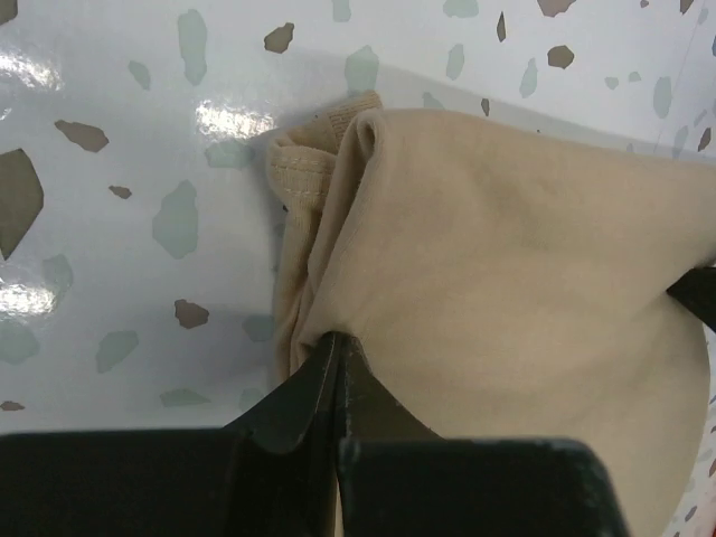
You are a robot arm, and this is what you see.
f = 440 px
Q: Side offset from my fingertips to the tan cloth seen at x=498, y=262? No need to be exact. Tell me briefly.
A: It comes to 59 mm right.
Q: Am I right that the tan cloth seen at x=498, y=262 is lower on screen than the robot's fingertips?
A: No.
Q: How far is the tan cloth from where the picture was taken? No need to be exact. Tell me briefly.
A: Depth: 164 mm.
